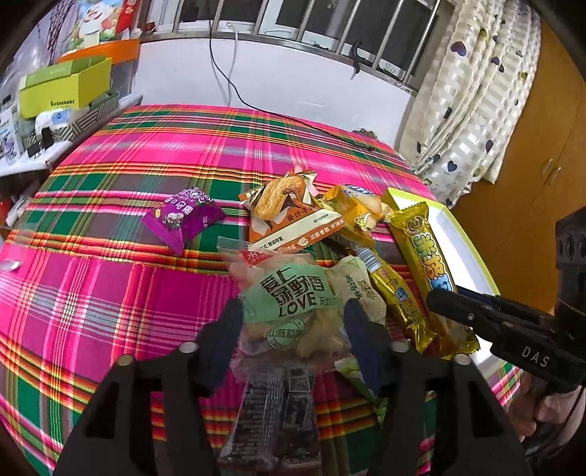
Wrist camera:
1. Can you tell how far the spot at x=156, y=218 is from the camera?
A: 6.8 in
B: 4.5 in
A: 6.8 in
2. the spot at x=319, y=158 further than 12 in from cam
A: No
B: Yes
B: Yes
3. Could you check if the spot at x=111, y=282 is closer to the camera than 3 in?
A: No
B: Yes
A: No
